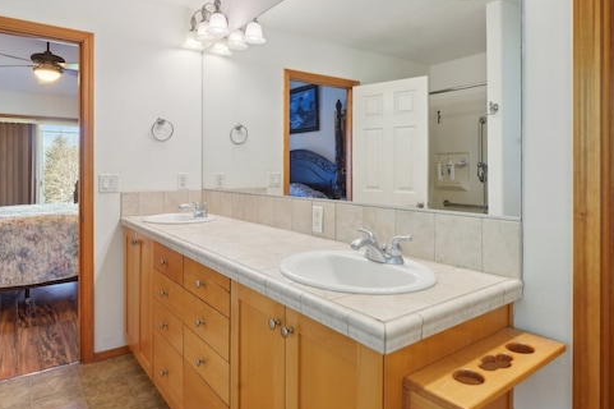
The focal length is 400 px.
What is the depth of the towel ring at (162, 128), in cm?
266.6
